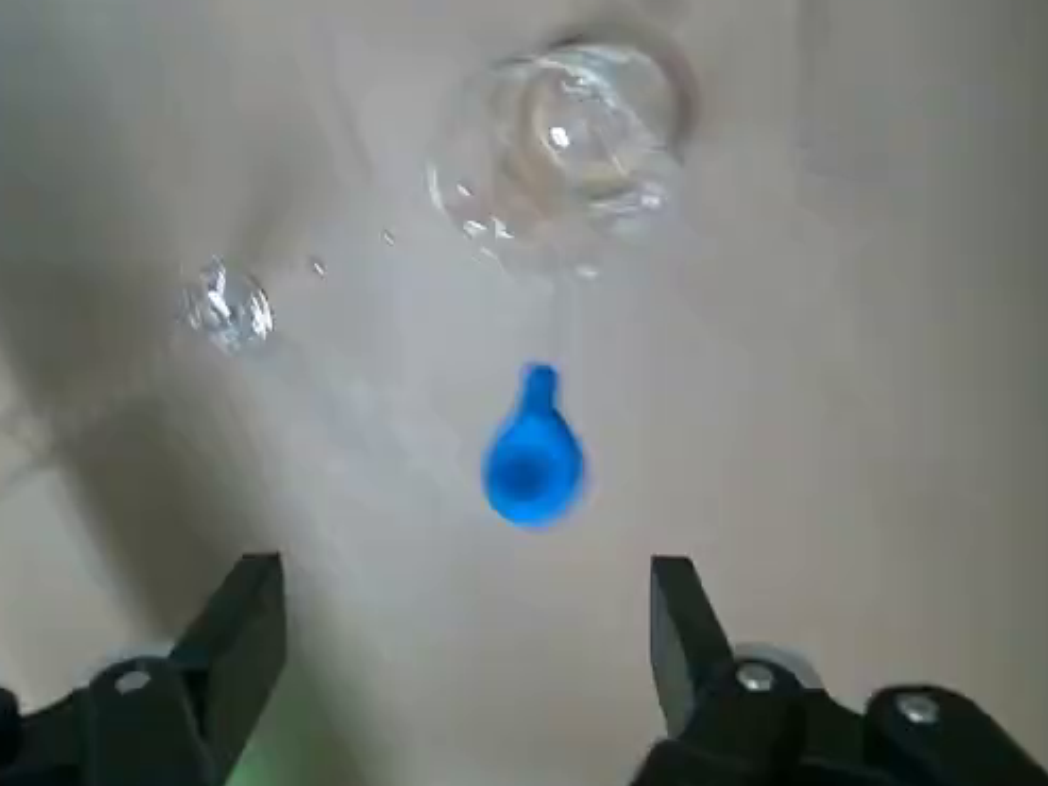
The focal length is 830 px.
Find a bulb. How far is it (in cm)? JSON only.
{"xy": [534, 459], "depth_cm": 24.4}
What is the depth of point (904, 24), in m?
0.365
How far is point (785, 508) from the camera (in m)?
0.468
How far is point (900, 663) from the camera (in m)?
0.484
